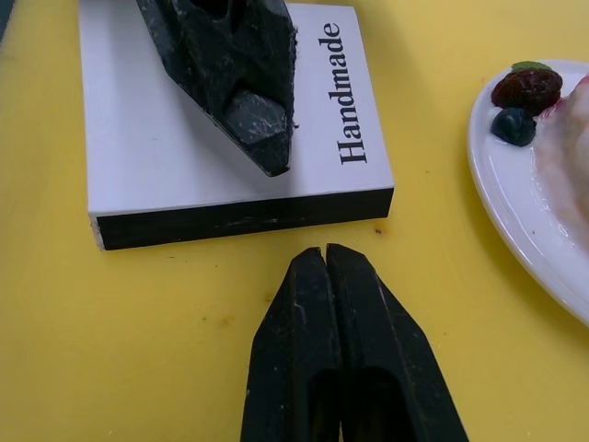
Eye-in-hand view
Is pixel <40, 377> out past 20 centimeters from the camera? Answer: No.
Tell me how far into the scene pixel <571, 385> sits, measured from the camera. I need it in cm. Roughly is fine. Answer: 10 centimeters.
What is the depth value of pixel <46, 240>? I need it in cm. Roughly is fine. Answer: 10 centimeters.
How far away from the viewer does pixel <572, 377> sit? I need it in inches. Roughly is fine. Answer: 4 inches.
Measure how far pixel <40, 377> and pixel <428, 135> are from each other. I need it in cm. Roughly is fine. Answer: 14 centimeters.
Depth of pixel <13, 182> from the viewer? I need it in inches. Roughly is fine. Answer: 4 inches.
